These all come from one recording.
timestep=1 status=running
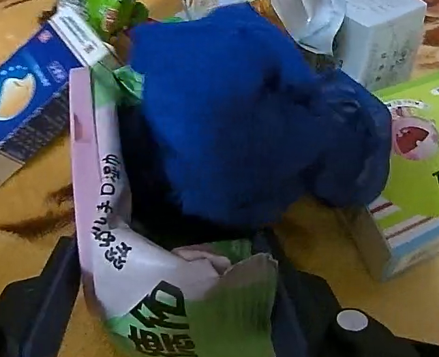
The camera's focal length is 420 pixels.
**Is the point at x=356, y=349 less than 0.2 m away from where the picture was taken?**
Yes.

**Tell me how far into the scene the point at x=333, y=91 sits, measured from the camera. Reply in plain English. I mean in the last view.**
The distance between the lens and the point at x=333, y=91 is 0.115 m.

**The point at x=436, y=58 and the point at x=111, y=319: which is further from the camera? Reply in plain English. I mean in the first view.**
Of the point at x=436, y=58 and the point at x=111, y=319, the camera is farther from the point at x=436, y=58.

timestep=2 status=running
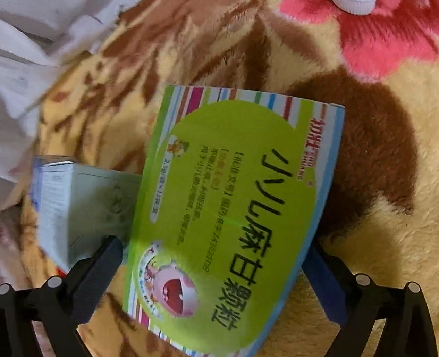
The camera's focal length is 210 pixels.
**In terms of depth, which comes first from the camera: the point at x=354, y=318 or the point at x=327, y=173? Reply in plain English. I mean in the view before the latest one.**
Of the point at x=354, y=318 and the point at x=327, y=173, the camera is closer to the point at x=354, y=318.

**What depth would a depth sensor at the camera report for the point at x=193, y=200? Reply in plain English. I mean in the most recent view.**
The distance between the lens and the point at x=193, y=200 is 0.090 m.

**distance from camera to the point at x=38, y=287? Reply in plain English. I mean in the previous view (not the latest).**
The point at x=38, y=287 sits 0.087 m from the camera.

